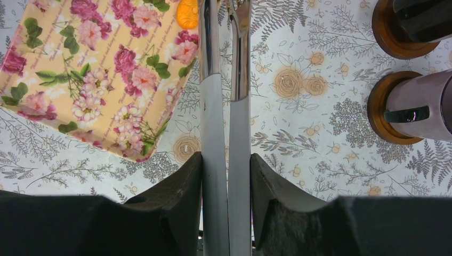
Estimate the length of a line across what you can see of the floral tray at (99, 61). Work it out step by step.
Actual size: about 21.2 cm
Opposite edges: (20, 23), (182, 88)
Size in pixels = sqrt((182 - 20)^2 + (88 - 23)^2) = 175 px
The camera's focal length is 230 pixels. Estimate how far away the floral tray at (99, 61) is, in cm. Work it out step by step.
Depth = focal length * actual size / size in pixels = 230 * 21.2 / 175 = 27.9 cm
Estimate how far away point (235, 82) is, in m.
0.142
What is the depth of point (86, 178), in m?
0.311
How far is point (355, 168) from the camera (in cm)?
34.6
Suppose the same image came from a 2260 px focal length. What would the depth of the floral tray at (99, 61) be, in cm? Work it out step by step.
Depth = focal length * actual size / size in pixels = 2260 * 21.2 / 175 = 273.8 cm
